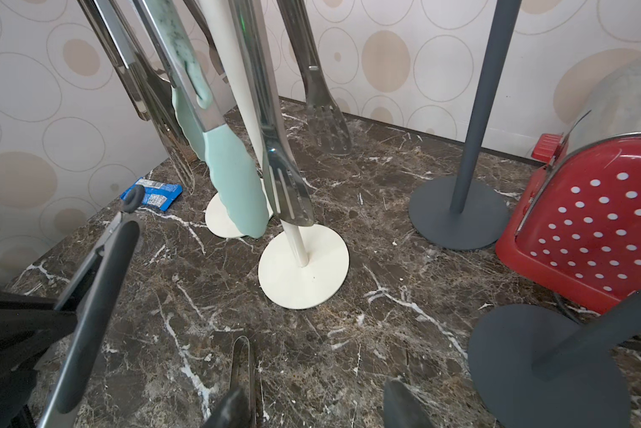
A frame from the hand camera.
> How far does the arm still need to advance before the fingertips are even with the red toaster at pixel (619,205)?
Around 16.4 cm
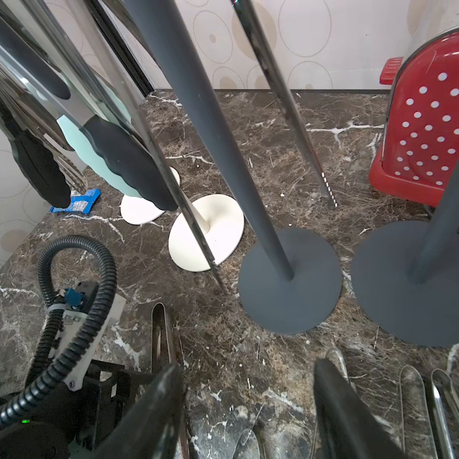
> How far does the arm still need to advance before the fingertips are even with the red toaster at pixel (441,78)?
Around 18.7 cm
